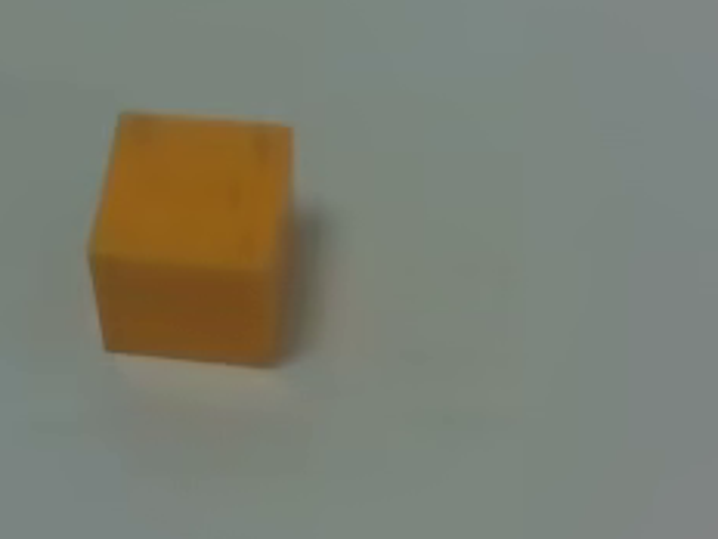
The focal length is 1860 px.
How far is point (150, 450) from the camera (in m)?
0.401
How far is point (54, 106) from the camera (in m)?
0.468
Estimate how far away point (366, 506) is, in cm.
38.8
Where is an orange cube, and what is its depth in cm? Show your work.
Position in the image: (193, 230)
Edge pixels: (181, 357), (201, 119)
Size in the image = sqrt((201 - 181)**2 + (357 - 119)**2) = 239 px
Physical size ~ 5.2 cm
Distance = focal length * physical size / size in the image = 1860 * 5.2 / 239 = 40.5 cm
